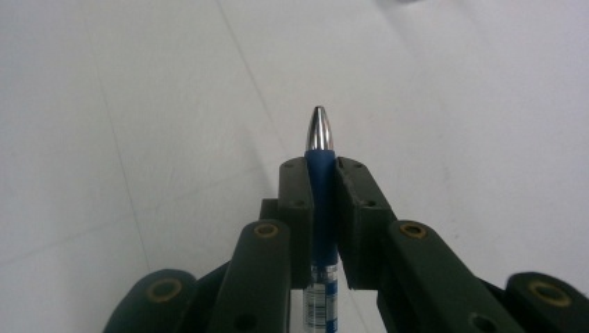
what depth is the spot at <422, 54> at
Use centimeters.
roughly 21.4 centimeters
the depth at the spot at <439, 208> (centimeters)?
roughly 17.8 centimeters
Out of the spot at <46, 199> and the spot at <389, 244>, which is closer in?
the spot at <389, 244>
I want to know how far the spot at <389, 244> is from the spot at <25, 113>. Use centimeters.
roughly 22.6 centimeters
How far does the camera sit from the spot at <138, 125> (centimeters)?
roughly 18.6 centimeters
Tell me how far it is between the spot at <439, 208> and the spot at <46, 199>. Use centimeters.
roughly 22.5 centimeters
What's the length of the vector from the spot at <147, 140> to the spot at <422, 54> (centimeters)?
roughly 19.4 centimeters
What depth would a depth sensor at the camera report for the spot at <147, 140> (centimeters)?
roughly 18.3 centimeters
